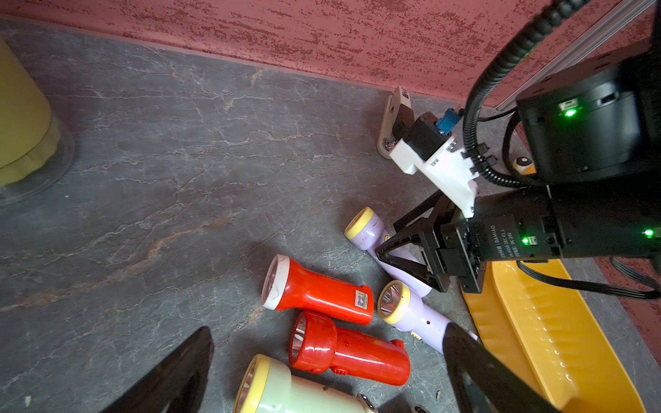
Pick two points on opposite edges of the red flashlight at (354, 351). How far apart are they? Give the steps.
Real size ~ 12.3 cm
Edges: (291, 337), (410, 365)
Apparent size = sqrt((410 - 291)**2 + (365 - 337)**2) = 122 px
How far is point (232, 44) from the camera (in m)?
0.374
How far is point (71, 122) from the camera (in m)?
0.244
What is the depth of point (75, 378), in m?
0.173
